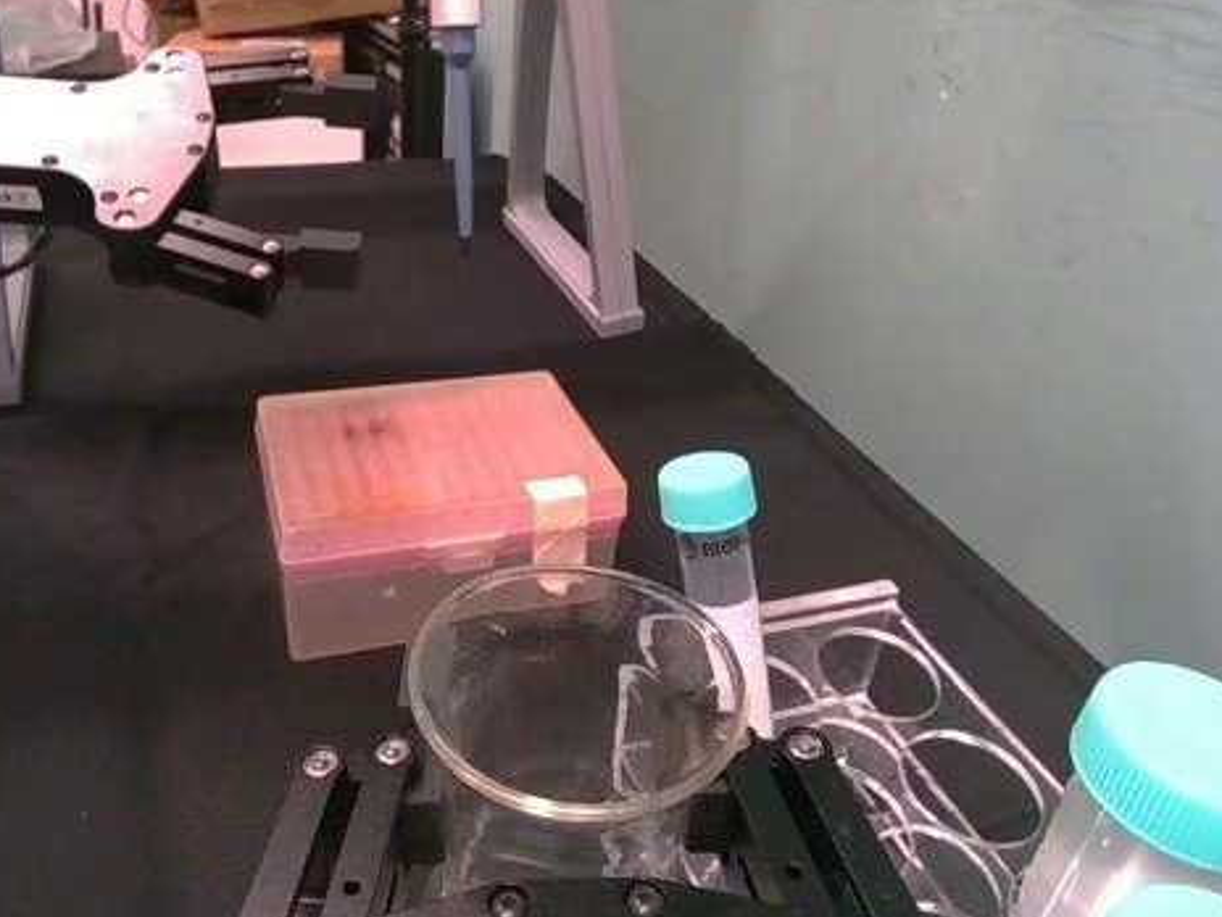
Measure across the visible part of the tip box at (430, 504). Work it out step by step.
Physical size ≈ 12.0 cm
Opposite edges: (269, 531), (620, 474)
Size in the image = √((620 - 269)² + (531 - 474)²) = 356 px
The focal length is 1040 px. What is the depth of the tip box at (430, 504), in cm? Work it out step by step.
Depth = focal length · physical size / size in the image = 1040 · 12.0 / 356 = 35.1 cm
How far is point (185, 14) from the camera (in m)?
2.130
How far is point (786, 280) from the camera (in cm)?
97.5
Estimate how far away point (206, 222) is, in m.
0.310
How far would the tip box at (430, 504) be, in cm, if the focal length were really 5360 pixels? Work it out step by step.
Depth = focal length · physical size / size in the image = 5360 · 12.0 / 356 = 180.7 cm
